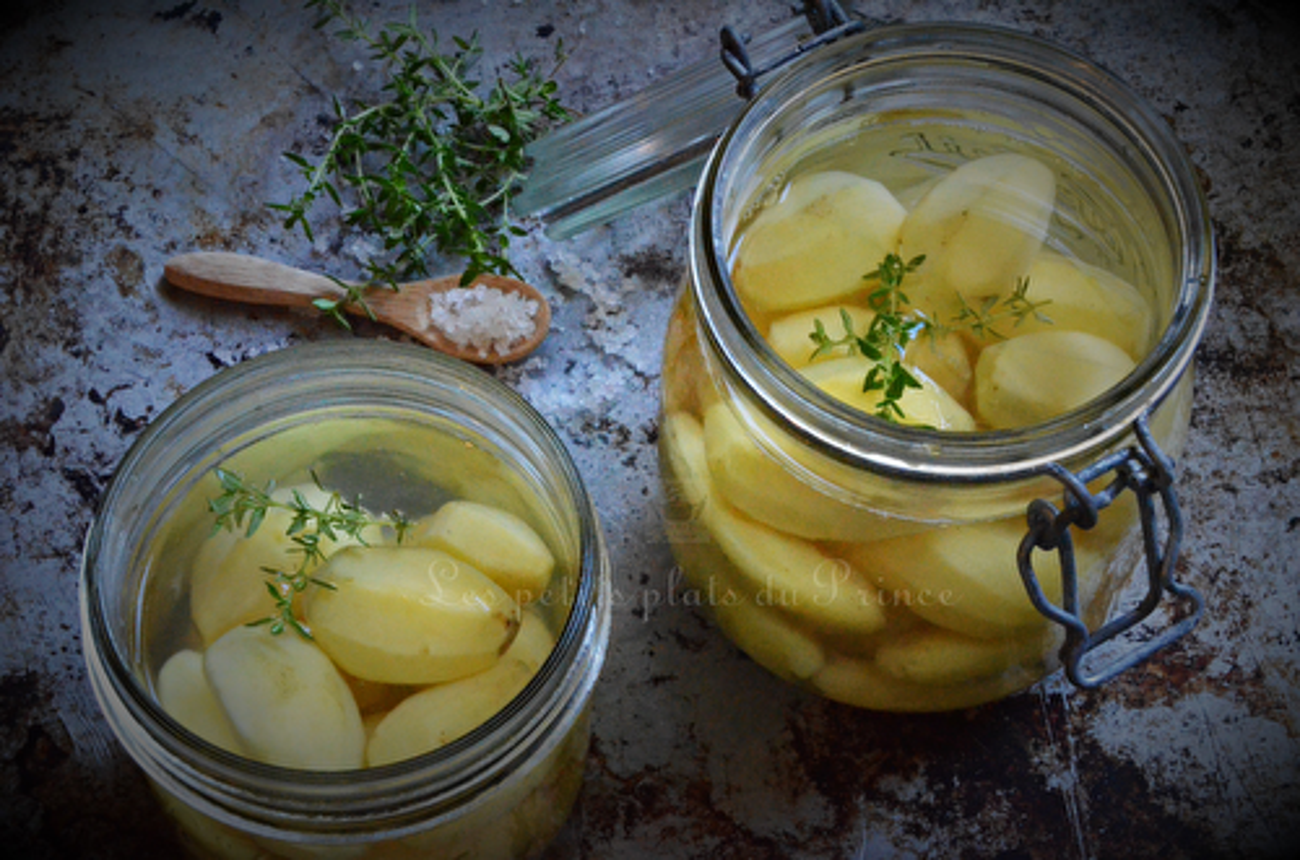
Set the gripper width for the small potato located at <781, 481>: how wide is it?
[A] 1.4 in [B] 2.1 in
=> [A]
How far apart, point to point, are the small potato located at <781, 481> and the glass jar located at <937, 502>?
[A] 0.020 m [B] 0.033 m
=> [B]
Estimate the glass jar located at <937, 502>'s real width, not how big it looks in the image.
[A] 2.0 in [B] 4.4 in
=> [B]
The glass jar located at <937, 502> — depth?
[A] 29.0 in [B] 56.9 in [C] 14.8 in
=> [C]
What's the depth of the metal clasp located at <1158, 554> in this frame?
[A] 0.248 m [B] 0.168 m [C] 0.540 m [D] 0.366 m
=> [D]
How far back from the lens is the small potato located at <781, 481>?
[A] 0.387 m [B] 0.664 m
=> [A]
